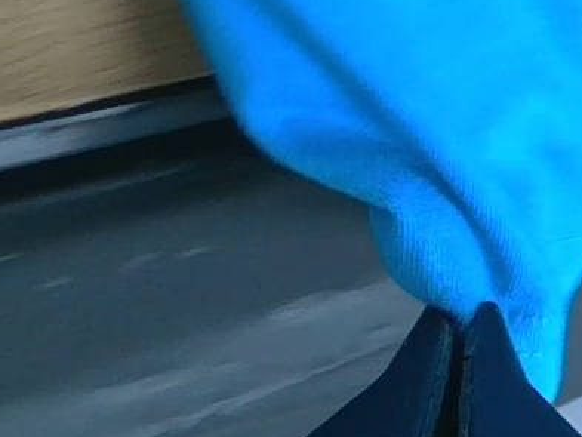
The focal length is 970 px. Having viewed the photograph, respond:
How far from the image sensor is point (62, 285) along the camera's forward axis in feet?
0.544

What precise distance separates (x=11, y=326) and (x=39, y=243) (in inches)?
0.64

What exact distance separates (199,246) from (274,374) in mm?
44

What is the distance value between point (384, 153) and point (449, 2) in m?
0.025

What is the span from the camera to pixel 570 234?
175 mm

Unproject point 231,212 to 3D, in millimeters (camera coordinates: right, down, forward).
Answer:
(-9, -1, 172)

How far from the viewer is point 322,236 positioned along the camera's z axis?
187 mm

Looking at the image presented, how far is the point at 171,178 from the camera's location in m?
0.162

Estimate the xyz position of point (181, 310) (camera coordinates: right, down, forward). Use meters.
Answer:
(-0.019, 0.017, 0.183)

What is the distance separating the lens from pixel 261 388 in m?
0.207

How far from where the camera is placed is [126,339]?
0.592 feet

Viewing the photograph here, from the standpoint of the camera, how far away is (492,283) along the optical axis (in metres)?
0.154

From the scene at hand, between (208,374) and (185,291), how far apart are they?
2.4 cm

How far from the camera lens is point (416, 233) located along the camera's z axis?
148 millimetres

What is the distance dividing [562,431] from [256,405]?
0.410 feet

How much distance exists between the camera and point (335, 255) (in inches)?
7.57

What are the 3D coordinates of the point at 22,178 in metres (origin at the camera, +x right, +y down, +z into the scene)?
(-0.038, -0.006, 0.153)

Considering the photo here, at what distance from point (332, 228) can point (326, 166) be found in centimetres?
4.1
